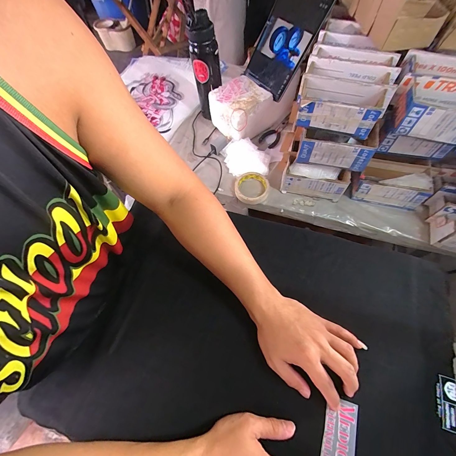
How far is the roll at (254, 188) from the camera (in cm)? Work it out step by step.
Edges: (234, 188), (269, 188)
Physical size ≈ 9.8 cm
Apparent size = 269 − 234 = 35 px
Focal length ≈ 230 px
Distance from the camera = focal length × physical size ÷ apparent size = 230 × 9.8 ÷ 35 = 64.4 cm
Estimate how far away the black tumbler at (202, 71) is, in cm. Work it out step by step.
Edges: (195, 11), (210, 119)
Physical size ≈ 32.2 cm
Apparent size = √((210 − 195)² + (119 − 11)²) = 109 px
Distance from the camera = focal length × physical size ÷ apparent size = 230 × 32.2 ÷ 109 = 67.9 cm
